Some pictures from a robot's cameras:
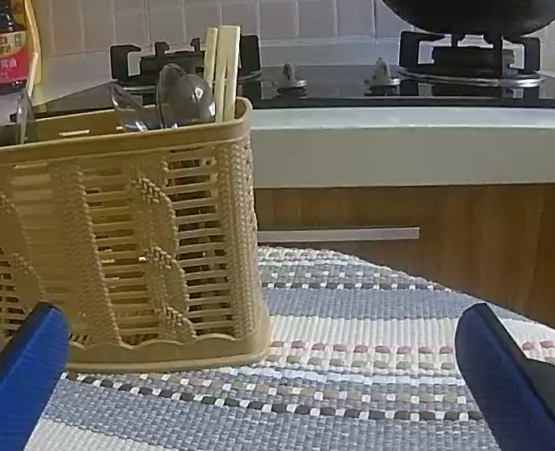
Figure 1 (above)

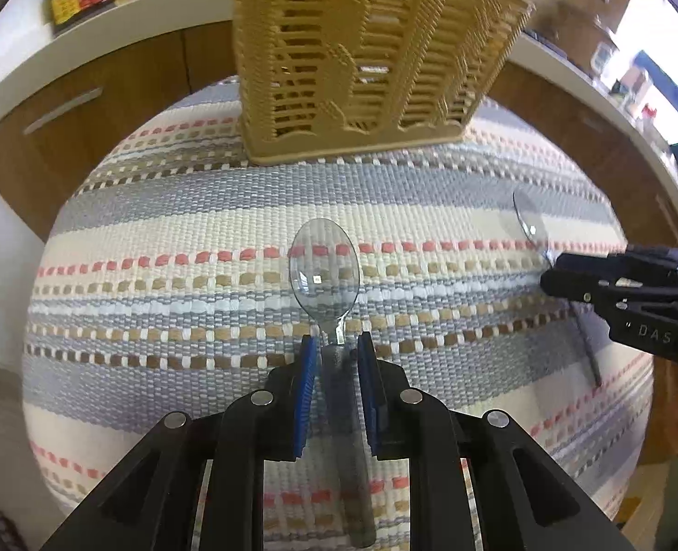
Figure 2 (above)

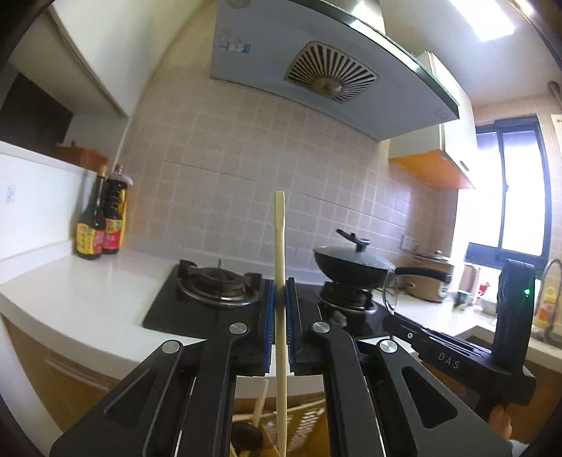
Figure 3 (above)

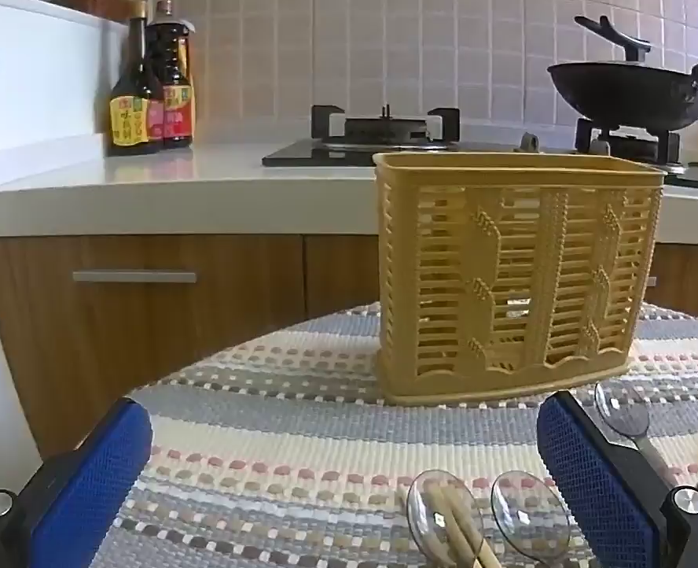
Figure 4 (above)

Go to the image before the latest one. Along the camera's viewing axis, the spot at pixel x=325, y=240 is 954 mm out.
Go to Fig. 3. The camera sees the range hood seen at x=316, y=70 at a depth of 608 mm.
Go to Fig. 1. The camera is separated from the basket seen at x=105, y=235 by 252 mm.
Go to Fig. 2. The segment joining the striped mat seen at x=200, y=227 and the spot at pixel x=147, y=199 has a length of 52 mm.
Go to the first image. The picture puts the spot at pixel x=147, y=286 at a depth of 266 mm.
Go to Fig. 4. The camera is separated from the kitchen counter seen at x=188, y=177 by 432 mm.
